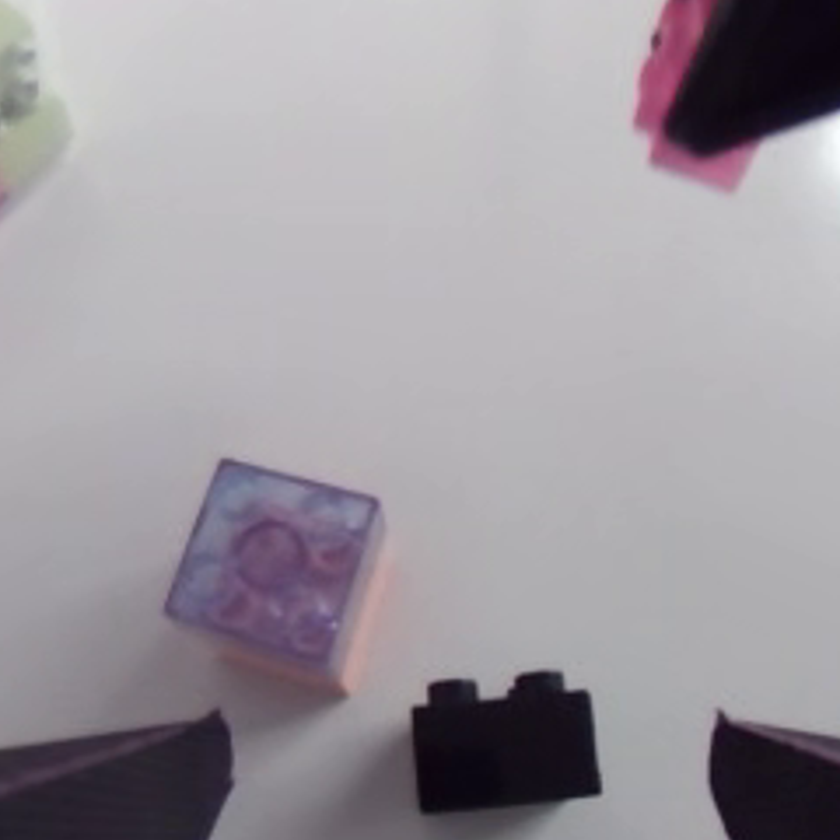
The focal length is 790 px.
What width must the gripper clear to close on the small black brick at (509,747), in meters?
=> Approx. 0.019m
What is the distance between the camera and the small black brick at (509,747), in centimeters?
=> Approx. 13.3cm
